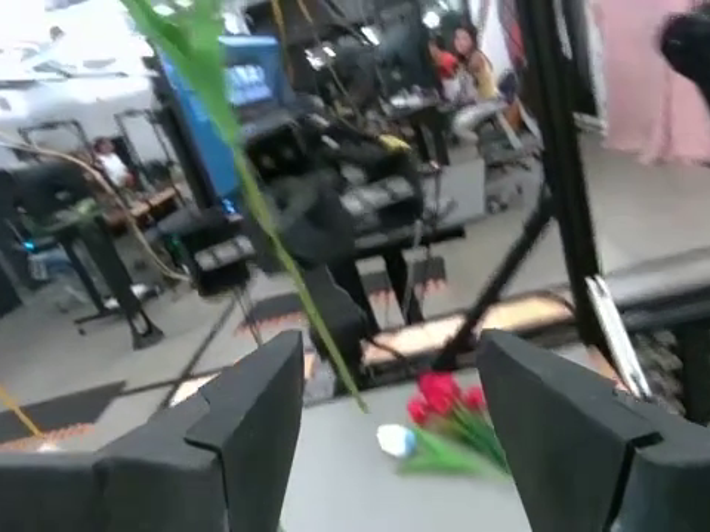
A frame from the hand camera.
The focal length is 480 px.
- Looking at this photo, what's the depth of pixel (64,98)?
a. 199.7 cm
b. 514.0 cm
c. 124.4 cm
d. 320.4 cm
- b
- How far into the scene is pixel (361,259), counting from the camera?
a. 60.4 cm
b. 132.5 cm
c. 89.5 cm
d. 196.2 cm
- b
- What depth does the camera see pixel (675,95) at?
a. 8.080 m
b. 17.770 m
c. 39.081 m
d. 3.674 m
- d
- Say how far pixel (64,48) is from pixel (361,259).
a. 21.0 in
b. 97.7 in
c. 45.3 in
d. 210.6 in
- d
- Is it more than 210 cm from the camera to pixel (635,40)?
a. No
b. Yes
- b
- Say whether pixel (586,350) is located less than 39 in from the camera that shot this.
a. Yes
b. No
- a
